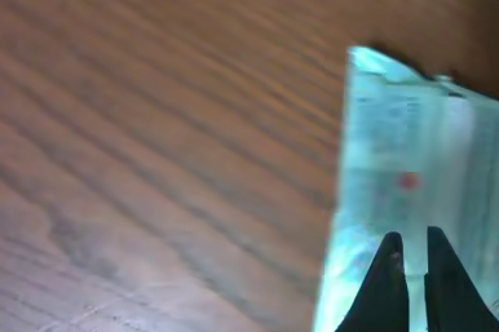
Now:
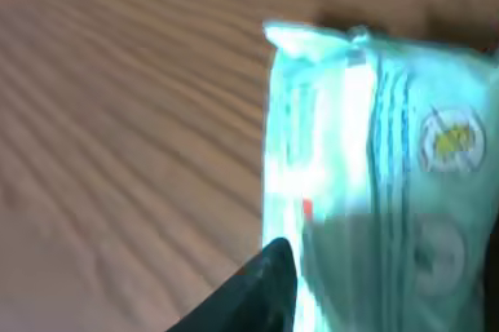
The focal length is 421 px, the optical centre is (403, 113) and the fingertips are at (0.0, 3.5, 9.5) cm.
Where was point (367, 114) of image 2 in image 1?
[471, 128]
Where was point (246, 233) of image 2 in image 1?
[279, 198]
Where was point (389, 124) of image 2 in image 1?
[485, 136]
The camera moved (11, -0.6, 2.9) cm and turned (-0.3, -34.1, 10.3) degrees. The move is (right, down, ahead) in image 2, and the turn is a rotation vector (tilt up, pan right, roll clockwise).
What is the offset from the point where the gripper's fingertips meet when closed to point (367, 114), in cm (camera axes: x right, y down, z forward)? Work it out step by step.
Match in image 1: (471, 128)
Lens distortion: small
Without the rotation = (471, 128) rotated by (0.3, 34.1, -10.3) degrees = (800, 85)
Disparity in x = 800 - 367 = 433 px
Pixels from centre = 800 - 403 = 397 px
Depth = (focal length × move right - pixels from centre × move ahead) / disparity = (421 × 11 - 397 × 2.9) / 433 = (4631 - 1151.3) / 433 = 3479.7 / 433 = 8.0 cm
Right of the camera = (x - centre x) × depth / focal length = (367 - 403) × 8.0 / 421 = -0.7 cm
Down from the camera = (y - centre y) × depth / focal length = (114 - 113) × 8.0 / 421 = 0.0 cm
From the fingertips = (right, down, depth) - fingertips = (-0.7, 0.0, 8.0) - (0.0, 3.5, 9.5) = (-0.7, -3.5, -1.5) cm
Is that point where the fingertips would close? no
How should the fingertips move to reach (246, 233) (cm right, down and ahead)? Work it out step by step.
Match in image 1: (279, 198)
Lens distortion: small
Without the rotation = (279, 198) rotated by (0.3, 34.1, -10.3) degrees = (554, 195)
Disparity in x = 554 - 246 = 308 px
Pixels from centre = 554 - 403 = 151 px
Depth = (focal length × move right - pixels from centre × move ahead) / disparity = (421 × 11 - 151 × 2.9) / 308 = (4631 - 437.9) / 308 = 4193.1 / 308 = 13.6 cm
Right of the camera = (x - centre x) × depth / focal length = (246 - 403) × 13.6 / 421 = -5.1 cm
Down from the camera = (y - centre y) × depth / focal length = (233 - 113) × 13.6 / 421 = 3.9 cm
From the fingertips = (right, down, depth) - fingertips = (-5.1, 3.9, 13.6) - (0.0, 3.5, 9.5) = (-5.1, 0.4, 4.1) cm
Is that point where the fingertips would close? no
